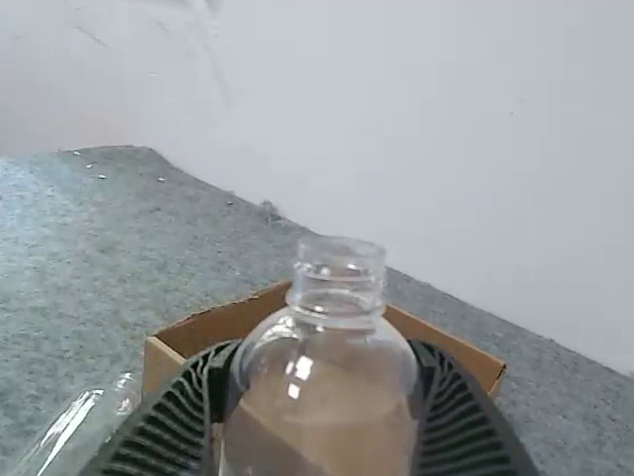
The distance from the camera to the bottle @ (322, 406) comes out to 10 cm.
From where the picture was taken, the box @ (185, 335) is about 31 cm away.
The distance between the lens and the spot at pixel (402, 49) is 49 cm.
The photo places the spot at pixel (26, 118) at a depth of 94 cm.
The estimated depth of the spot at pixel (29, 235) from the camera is 48 cm.
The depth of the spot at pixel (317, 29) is 55 cm.
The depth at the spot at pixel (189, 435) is 9 cm.
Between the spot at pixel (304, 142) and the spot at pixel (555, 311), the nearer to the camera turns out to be the spot at pixel (555, 311).
